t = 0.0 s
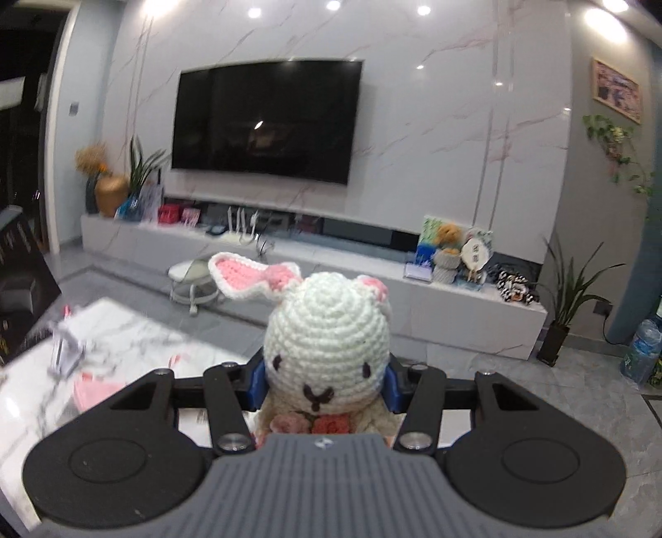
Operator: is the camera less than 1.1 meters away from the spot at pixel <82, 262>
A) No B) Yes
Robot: A
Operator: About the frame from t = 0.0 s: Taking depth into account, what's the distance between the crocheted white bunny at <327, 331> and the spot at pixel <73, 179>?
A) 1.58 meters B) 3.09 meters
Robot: B
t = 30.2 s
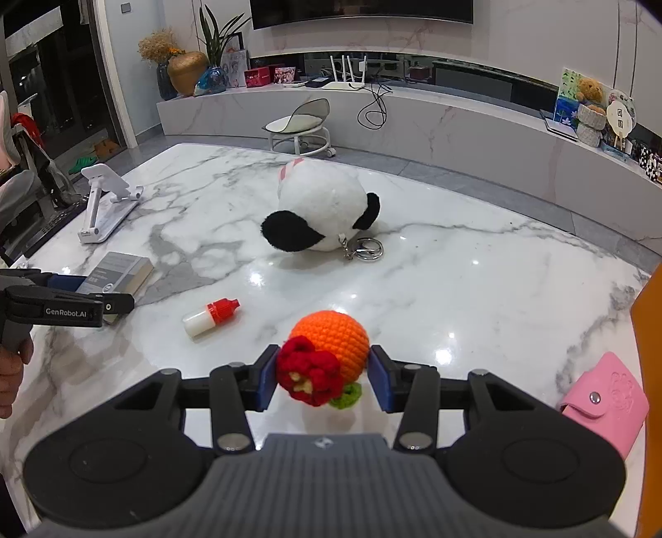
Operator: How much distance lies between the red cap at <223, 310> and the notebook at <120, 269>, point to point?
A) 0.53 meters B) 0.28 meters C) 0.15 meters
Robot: C
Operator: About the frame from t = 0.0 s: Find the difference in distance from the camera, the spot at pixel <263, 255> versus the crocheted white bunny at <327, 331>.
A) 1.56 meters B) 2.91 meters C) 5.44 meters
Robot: A
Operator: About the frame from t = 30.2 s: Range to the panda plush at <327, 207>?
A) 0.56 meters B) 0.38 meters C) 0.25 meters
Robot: C
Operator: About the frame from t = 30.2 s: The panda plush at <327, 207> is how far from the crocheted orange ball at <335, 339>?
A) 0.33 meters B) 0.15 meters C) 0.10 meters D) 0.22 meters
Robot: B
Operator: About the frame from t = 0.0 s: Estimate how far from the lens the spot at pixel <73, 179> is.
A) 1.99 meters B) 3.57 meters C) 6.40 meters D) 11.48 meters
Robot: A
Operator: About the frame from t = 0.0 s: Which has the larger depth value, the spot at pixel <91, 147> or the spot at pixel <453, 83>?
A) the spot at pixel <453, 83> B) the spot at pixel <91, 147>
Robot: B
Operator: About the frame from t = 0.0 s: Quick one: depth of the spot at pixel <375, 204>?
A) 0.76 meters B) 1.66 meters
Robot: B
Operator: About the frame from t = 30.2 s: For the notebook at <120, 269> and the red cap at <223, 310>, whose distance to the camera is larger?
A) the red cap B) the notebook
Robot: B
